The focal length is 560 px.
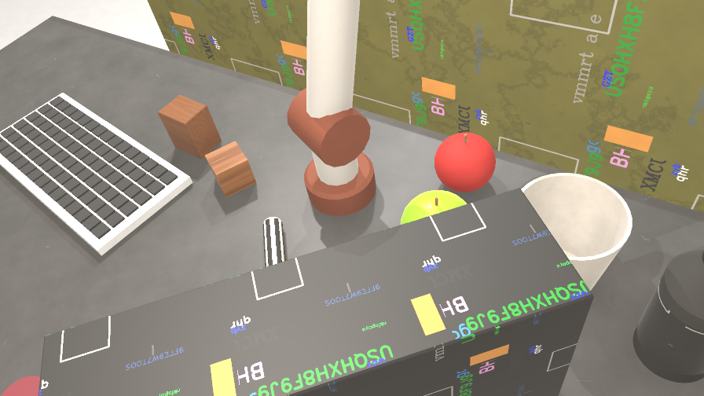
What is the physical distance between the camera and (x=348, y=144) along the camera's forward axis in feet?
1.791

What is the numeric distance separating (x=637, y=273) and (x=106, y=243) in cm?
53.9

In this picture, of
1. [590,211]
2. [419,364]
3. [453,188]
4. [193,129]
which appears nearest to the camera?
[419,364]

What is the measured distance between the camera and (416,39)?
2.825ft

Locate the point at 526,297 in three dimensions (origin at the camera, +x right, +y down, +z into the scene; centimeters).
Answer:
(6.3, 3.6, 20.4)

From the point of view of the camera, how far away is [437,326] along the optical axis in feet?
0.660

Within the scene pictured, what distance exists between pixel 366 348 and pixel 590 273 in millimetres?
315

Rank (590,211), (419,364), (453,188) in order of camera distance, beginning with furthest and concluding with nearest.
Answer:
(453,188) → (590,211) → (419,364)

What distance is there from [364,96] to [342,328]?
84.3cm

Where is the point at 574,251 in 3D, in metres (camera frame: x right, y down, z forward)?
(0.211, 0.051, 0.534)

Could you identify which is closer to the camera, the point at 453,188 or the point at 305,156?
the point at 453,188

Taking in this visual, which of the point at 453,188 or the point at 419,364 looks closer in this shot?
the point at 419,364

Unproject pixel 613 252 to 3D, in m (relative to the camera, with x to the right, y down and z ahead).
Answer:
(0.199, 0.042, 0.431)

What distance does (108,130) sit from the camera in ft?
2.415

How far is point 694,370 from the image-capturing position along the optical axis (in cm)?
43.2

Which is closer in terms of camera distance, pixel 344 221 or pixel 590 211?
pixel 590 211

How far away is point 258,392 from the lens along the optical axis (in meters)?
0.194

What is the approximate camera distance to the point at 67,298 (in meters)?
0.587

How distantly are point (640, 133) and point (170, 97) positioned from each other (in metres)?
0.651

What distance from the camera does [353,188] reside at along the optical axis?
0.588 meters

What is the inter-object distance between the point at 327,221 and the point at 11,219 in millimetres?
387

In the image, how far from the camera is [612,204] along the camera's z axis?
0.473 m

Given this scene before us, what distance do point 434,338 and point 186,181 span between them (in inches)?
20.54
